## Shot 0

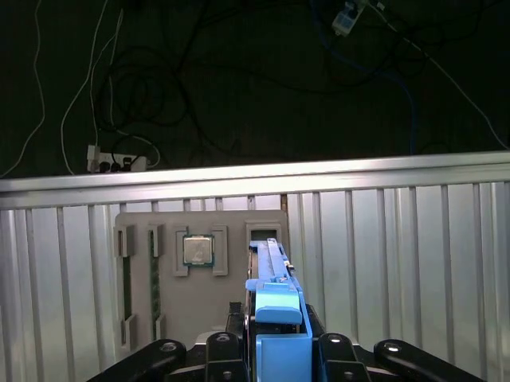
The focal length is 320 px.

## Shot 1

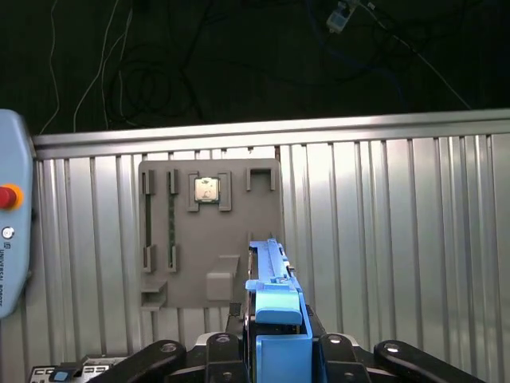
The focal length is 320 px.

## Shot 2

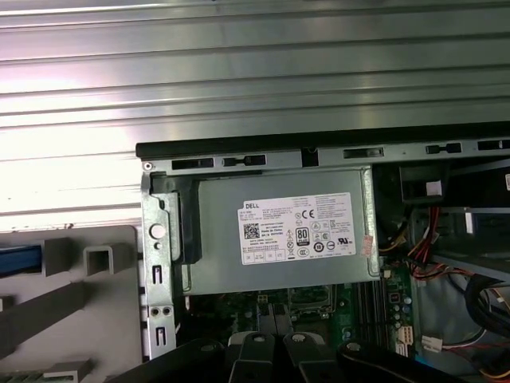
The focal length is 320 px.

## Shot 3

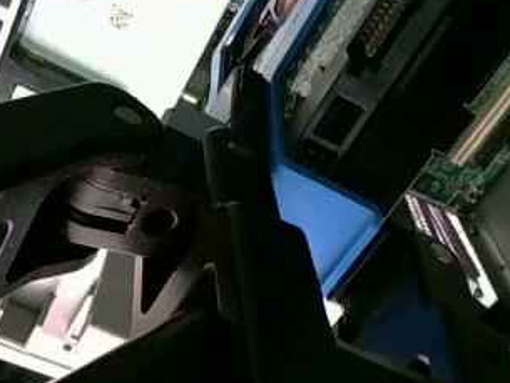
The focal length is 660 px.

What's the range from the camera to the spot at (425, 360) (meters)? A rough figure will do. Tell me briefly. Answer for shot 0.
Maybe 0.10 m.
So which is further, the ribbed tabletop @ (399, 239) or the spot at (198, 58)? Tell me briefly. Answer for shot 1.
The spot at (198, 58) is the farther one.
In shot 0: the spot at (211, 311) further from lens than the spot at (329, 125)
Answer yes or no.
no
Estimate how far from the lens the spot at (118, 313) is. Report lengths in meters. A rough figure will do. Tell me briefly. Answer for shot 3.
About 0.42 m from the camera.
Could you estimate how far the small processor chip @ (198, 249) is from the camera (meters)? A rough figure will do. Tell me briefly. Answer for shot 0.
Its depth is about 0.37 m.
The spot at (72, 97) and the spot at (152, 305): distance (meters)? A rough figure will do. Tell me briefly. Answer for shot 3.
The distance is about 0.04 m.
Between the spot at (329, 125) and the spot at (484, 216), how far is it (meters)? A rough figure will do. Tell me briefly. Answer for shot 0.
Roughly 0.89 m in a straight line.
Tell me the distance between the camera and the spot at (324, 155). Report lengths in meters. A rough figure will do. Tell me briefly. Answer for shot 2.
About 0.21 m from the camera.
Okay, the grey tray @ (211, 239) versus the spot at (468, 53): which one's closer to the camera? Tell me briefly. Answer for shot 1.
It looks like the grey tray @ (211, 239) is nearer.
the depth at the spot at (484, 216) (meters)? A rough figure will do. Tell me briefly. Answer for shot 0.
It's 0.39 m away.
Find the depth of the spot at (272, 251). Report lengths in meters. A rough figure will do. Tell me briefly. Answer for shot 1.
Somewhere near 0.21 m.
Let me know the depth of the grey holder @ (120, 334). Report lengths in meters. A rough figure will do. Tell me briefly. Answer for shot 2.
The depth is 0.36 m.
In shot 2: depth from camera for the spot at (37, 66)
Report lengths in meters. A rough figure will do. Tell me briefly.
Depth: 0.37 m.
